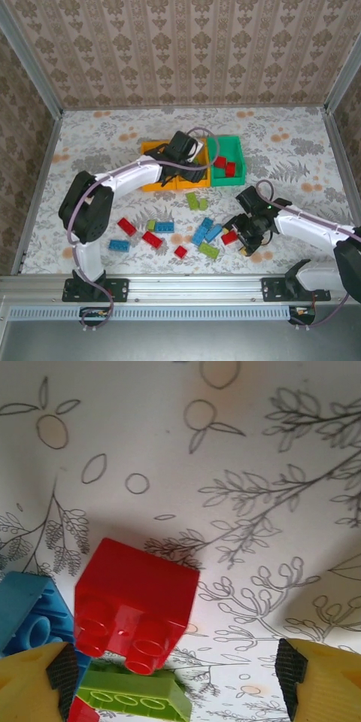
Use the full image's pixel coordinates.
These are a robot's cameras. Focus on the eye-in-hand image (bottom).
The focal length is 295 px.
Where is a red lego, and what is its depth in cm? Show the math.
Position in the image: (135, 602)
Opposite edges: (75, 588), (186, 628)
Apparent size = √((186 − 75)² + (628 − 588)²) = 118 px
Real size ≈ 3.1 cm
Distance from the camera = focal length × real size ÷ apparent size = 295 × 3.1 ÷ 118 = 7.8 cm
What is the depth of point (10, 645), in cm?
9.8
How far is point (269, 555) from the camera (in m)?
0.08
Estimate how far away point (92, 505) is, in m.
0.08
